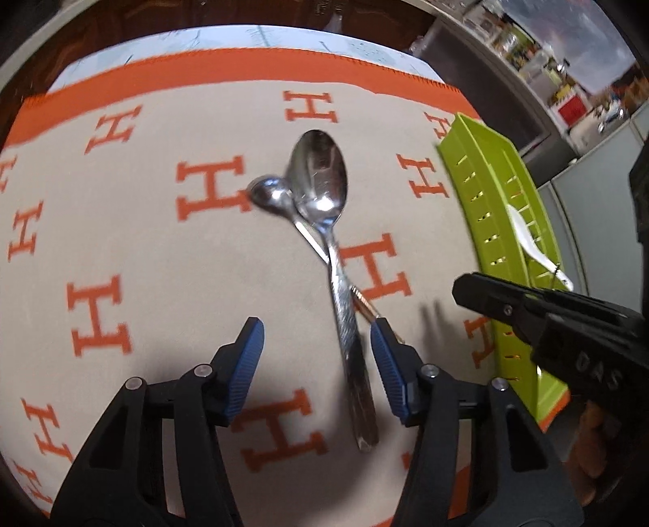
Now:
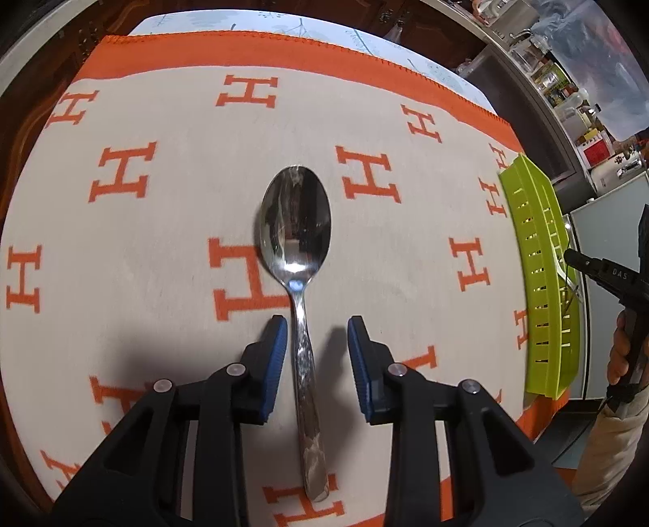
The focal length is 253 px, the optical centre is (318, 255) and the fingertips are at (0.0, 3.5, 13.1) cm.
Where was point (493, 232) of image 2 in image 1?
[418, 220]
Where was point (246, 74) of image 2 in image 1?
[116, 111]
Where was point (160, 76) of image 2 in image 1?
[57, 133]
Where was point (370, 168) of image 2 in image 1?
[214, 178]
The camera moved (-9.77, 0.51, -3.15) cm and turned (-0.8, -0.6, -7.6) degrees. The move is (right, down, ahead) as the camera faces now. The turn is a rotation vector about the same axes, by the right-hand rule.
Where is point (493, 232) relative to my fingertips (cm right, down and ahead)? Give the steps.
Same point in image 1: (418, 220)
Lens distortion: too large to triangulate
Depth ≈ 21.6 cm
Right of the camera ≈ 18.3 cm
Down from the camera ≈ -2.4 cm
From the fingertips = (right, down, depth) - fingertips = (18.3, -2.4, 21.6) - (0.0, 3.5, 13.1) = (18.3, -5.9, 8.5) cm
Is that point where the fingertips would close? no
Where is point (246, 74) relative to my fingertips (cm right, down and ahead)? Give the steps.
Same point in image 1: (116, 111)
Lens distortion: too large to triangulate
Depth ≈ 17.3 cm
Right of the camera ≈ -6.4 cm
Down from the camera ≈ -15.9 cm
From the fingertips = (right, down, depth) - fingertips = (-6.4, -15.9, 17.3) - (0.0, 3.5, 13.1) = (-6.4, -19.4, 4.2) cm
Is that point where the fingertips would close? no
